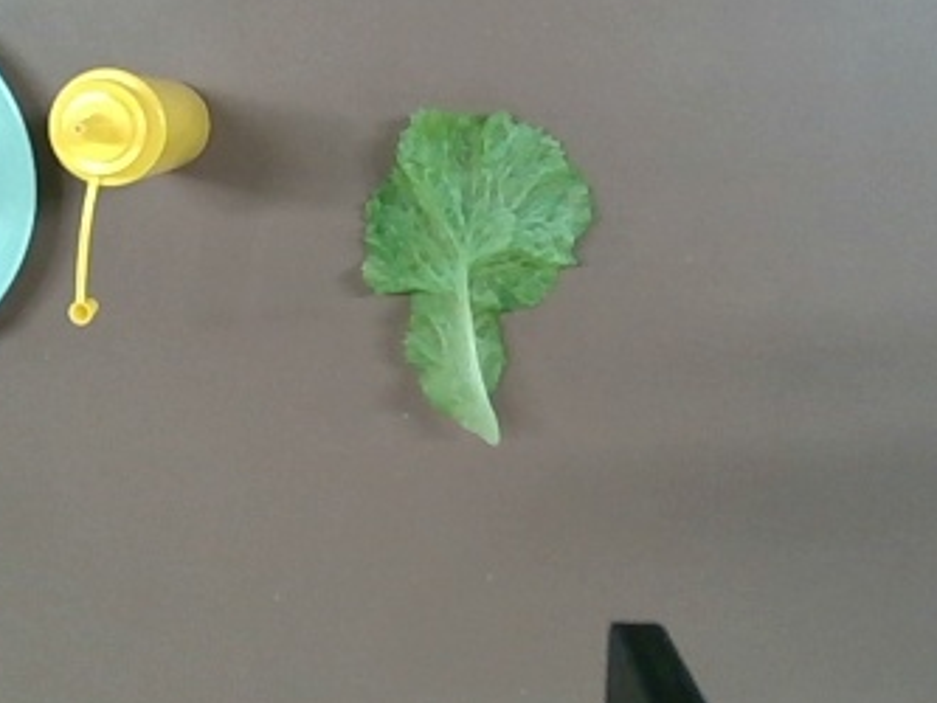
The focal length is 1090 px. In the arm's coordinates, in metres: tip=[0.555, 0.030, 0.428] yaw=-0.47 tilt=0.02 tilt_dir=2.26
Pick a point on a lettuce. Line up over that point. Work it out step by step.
Lettuce: pixel (471, 234)
Where the gripper would land: (356, 276)
Gap right in the picture ≈ 0.061 m
Gap up in the picture ≈ 0.024 m
Picture right, in the arm's axes = (cos(yaw), sin(yaw)) = (cos(-0.47), sin(-0.47)) = (0.892, -0.453)
Picture up, in the arm's axes = (-sin(yaw), cos(yaw)) = (0.453, 0.892)
Move = gap right × picture right + gap up × picture up = 0.061 × (0.892, -0.453) + 0.024 × (0.453, 0.892) = (0.065, -0.006) m
New position = tip + move = (0.555, 0.030) + (0.065, -0.006) = (0.620, 0.024) m
Length of the move = √(0.065² + (-0.006)²) = 0.065 m
Lined up already (within 0.02 m)? 0.065 ≥ 0.02, so no
